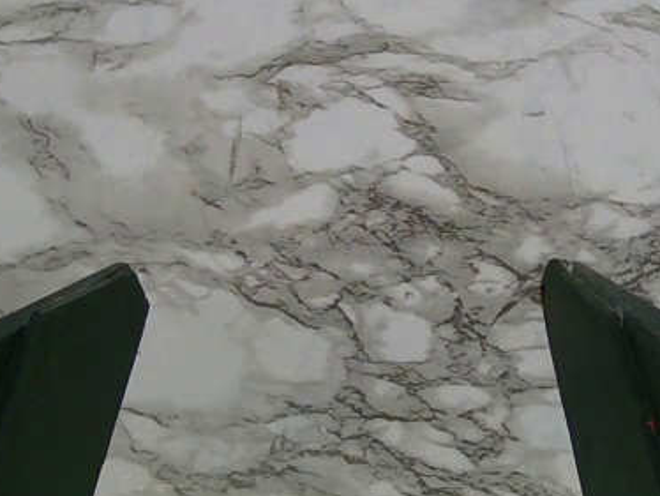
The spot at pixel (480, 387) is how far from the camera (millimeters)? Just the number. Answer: 270
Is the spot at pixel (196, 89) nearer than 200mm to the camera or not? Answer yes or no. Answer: No.
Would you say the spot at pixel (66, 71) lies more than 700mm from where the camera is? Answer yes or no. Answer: No.
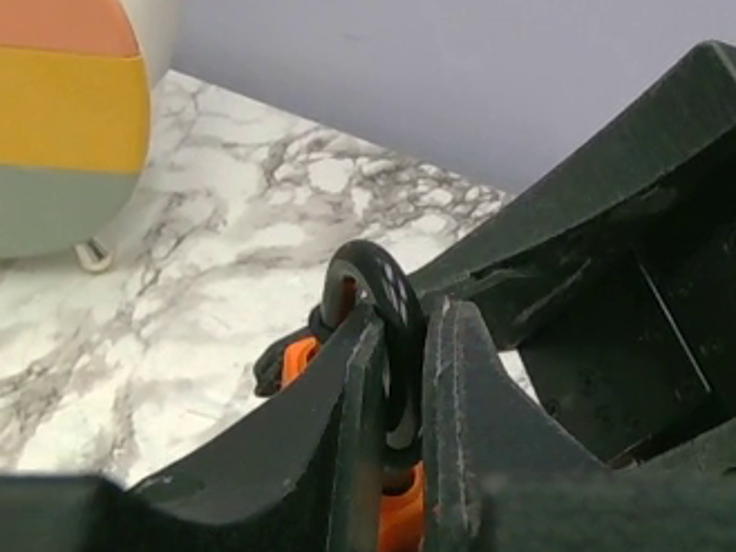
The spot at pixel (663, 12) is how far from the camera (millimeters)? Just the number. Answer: 687
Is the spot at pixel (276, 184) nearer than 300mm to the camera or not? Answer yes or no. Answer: No.
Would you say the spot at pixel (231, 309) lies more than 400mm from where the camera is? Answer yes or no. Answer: Yes.
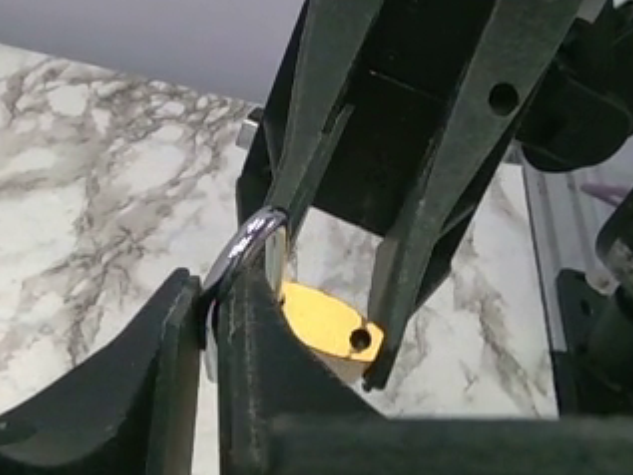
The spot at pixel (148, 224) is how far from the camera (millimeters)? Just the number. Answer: 599
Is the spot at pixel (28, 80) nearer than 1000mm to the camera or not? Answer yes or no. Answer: Yes.
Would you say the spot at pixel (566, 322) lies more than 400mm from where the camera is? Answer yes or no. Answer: Yes.
